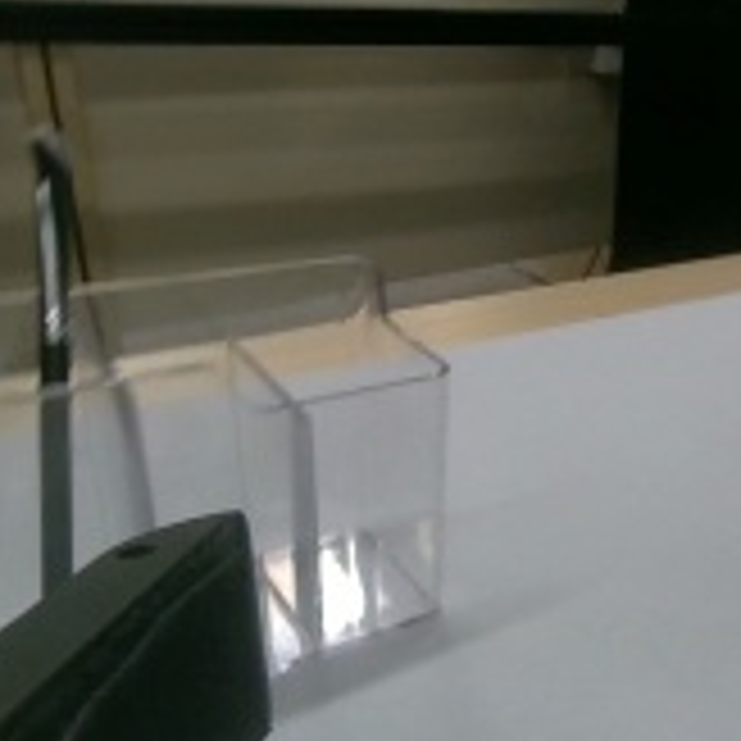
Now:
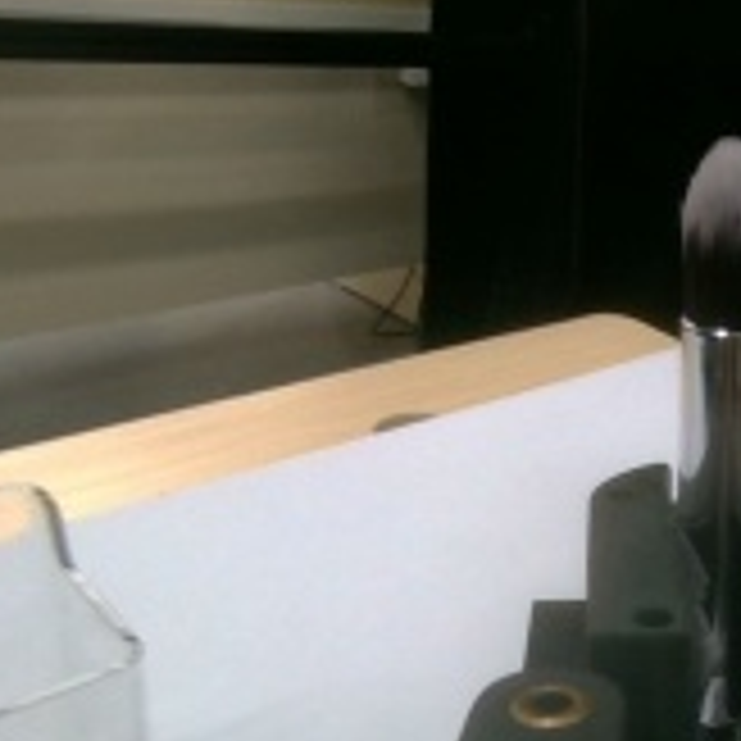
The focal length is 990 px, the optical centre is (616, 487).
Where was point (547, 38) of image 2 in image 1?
[735, 14]
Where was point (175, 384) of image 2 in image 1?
hidden
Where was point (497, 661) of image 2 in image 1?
[706, 479]
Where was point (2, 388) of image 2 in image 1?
hidden
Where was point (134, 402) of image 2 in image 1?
hidden
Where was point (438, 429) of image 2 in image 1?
[646, 317]
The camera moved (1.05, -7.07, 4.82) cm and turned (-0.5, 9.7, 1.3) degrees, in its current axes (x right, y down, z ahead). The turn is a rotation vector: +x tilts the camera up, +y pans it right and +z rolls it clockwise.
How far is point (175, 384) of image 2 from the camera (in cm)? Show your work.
Same point in image 1: hidden, so can't triangulate
Estimated depth ~ 183.7 cm
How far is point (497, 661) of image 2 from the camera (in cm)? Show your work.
Same point in image 1: (706, 479)
Lens distortion: small
Without the rotation = (706, 479) rotated by (0.5, -9.7, -1.3) degrees = (538, 470)
Parallax in y = 470 - 661 = -191 px
Pixels from centre = 470 - 487 = -17 px
Depth = (focal length * move down - pixels from centre * move ahead) / parallax = (990 * (-7.07) - (-17) * 4.82) / (-191) = (-6999.3 - (-81.94)) / (-191) = -6917.36 / (-191) = 36.2 cm
